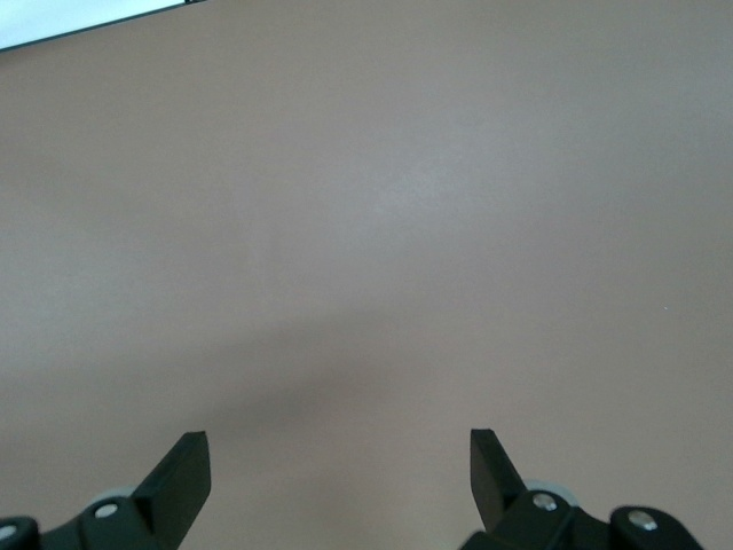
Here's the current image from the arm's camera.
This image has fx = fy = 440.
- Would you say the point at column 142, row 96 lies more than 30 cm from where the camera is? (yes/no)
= Yes
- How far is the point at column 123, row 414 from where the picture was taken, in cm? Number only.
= 65.1
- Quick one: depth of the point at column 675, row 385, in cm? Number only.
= 64.8
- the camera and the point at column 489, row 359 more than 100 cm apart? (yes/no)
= No
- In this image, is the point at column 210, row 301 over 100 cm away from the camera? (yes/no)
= No
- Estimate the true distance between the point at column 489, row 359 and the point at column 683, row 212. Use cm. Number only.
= 34.9
